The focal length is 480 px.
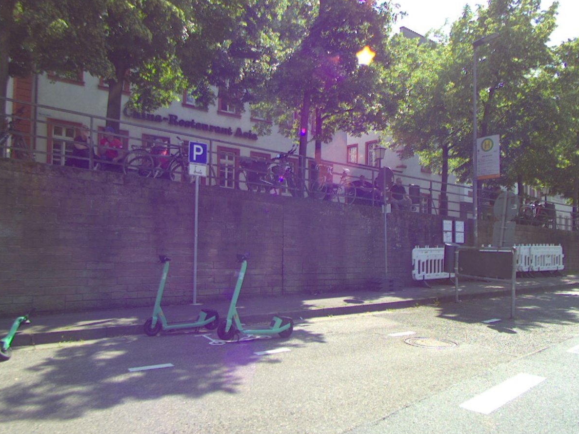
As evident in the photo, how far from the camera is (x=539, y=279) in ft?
51.5

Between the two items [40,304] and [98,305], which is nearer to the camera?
[40,304]

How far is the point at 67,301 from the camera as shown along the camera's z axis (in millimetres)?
8072

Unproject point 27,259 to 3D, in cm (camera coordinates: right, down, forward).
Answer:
(-435, 68, 773)

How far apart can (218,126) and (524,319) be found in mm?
18454

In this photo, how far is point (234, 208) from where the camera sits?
10271 millimetres

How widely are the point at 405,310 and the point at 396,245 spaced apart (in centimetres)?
368

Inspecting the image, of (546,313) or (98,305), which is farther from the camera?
(546,313)

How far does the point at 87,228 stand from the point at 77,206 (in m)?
0.41

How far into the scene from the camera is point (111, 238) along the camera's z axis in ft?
28.3

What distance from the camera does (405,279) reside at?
44.3 feet

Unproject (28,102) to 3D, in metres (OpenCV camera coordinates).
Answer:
(-4.58, -1.93, 8.22)

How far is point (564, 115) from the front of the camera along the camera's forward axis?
623 inches

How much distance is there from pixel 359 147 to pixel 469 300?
87.2 feet

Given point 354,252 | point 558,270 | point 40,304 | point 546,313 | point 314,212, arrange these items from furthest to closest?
point 558,270
point 354,252
point 314,212
point 546,313
point 40,304

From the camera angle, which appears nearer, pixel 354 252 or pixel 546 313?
pixel 546 313

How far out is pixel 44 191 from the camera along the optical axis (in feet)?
26.1

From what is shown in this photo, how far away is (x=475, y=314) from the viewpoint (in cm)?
938

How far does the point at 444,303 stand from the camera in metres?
11.0

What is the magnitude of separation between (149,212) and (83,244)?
4.43 feet

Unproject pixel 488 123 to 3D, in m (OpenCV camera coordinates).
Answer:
(7.19, -3.26, 18.27)

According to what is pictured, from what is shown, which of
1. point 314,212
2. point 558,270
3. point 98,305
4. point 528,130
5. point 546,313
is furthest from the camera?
point 558,270

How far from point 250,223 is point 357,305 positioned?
2.80 metres
